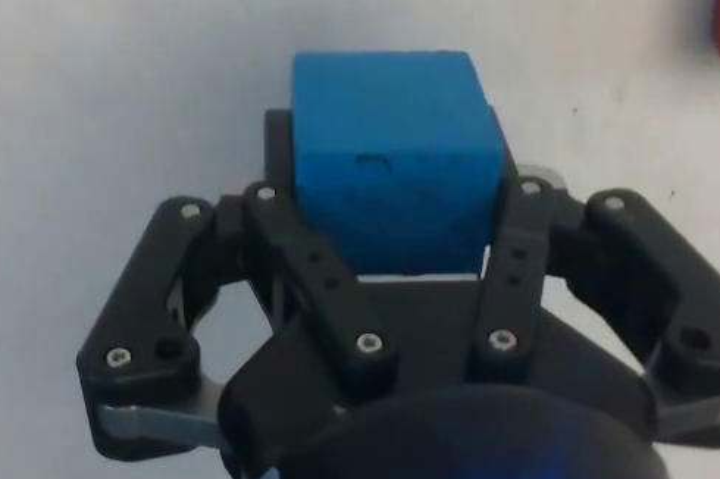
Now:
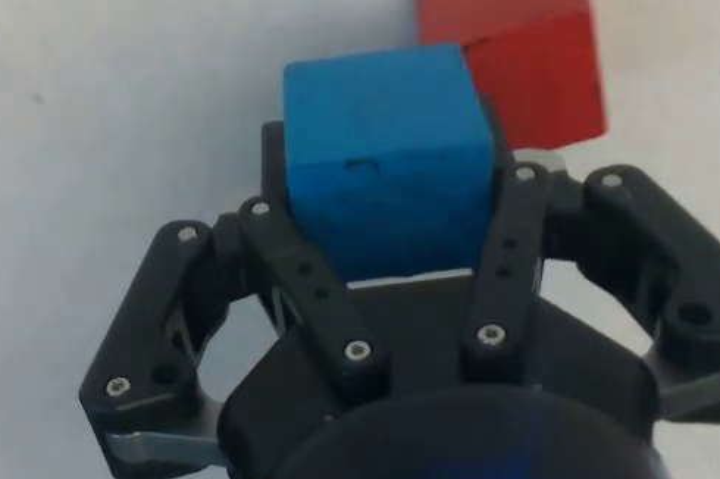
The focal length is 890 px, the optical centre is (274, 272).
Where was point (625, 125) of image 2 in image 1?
out of view
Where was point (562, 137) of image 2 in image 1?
out of view
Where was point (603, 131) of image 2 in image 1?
out of view
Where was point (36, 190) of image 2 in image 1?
[257, 64]
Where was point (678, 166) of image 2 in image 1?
out of view
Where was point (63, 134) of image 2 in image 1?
[312, 7]
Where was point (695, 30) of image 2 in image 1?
out of view
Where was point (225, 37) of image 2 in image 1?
out of view
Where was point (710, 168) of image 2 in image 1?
out of view
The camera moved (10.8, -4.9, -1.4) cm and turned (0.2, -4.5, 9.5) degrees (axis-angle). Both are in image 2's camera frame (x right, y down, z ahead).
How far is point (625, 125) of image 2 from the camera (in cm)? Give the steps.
Same point in image 1: out of view, so can't triangulate
Depth by eye ≈ 34.1 cm
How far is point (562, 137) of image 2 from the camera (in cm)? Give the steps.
Same point in image 1: out of view, so can't triangulate
Depth by eye ≈ 28.7 cm
